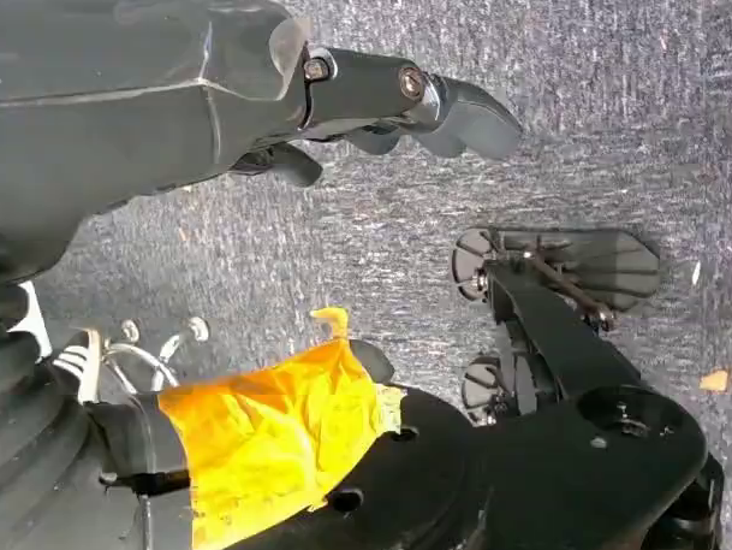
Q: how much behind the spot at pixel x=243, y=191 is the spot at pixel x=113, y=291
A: 26.6 centimetres
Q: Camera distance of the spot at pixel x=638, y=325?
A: 62.4 centimetres
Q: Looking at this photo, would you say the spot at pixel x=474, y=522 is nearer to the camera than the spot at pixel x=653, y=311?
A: yes
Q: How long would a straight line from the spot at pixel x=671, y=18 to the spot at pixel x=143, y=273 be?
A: 99.4 centimetres
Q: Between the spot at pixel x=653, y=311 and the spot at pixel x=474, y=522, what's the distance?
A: 57.3 centimetres
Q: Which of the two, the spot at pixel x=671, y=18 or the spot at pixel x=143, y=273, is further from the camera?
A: the spot at pixel x=143, y=273
